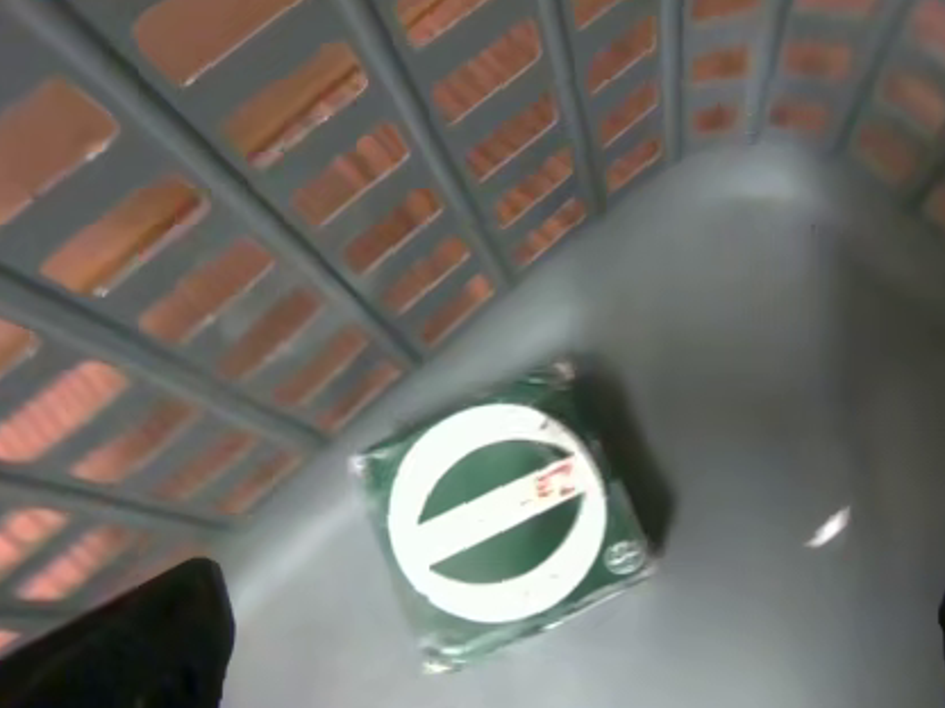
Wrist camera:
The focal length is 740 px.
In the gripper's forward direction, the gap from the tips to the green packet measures eight centimetres.
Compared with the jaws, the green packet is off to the left.
